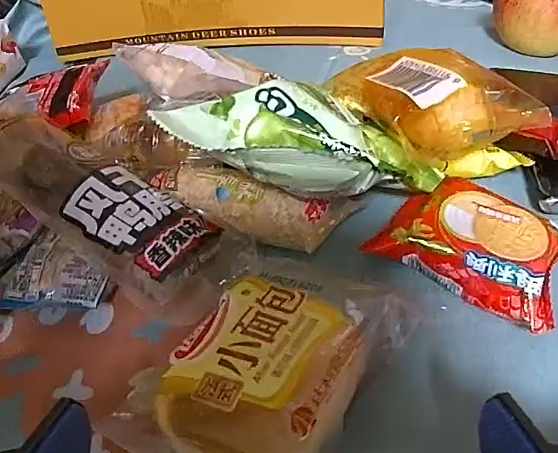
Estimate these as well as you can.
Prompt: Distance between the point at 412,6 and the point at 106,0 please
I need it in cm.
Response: approximately 30.8 cm

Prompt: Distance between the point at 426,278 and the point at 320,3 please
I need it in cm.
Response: approximately 26.8 cm

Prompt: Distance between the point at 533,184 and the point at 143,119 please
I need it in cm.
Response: approximately 21.7 cm

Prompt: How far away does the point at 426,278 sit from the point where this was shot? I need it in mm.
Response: approximately 184 mm

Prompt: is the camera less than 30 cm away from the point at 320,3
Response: nope

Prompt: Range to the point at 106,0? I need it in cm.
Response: approximately 37.6 cm

